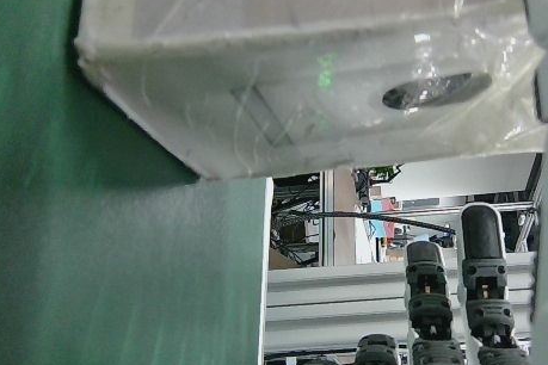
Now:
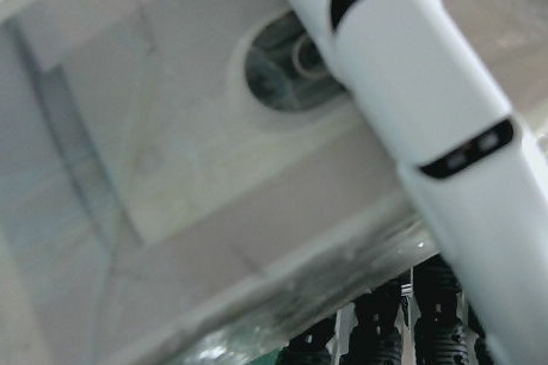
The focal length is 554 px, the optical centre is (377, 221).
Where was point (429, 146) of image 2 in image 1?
moved
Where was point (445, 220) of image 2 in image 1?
moved
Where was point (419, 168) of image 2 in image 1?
moved
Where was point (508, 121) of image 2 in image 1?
moved
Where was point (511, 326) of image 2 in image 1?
moved
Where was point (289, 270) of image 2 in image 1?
moved
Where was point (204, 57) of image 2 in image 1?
out of view
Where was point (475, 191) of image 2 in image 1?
moved
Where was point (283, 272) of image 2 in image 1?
moved
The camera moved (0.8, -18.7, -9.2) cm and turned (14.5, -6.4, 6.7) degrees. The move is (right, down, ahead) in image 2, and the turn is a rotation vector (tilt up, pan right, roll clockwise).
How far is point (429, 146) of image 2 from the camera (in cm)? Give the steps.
In image 1: it moved, so can't triangulate
Depth ≈ 7.7 cm
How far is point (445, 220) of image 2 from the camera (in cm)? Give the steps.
In image 1: it moved, so can't triangulate
Depth ≈ 7.9 cm
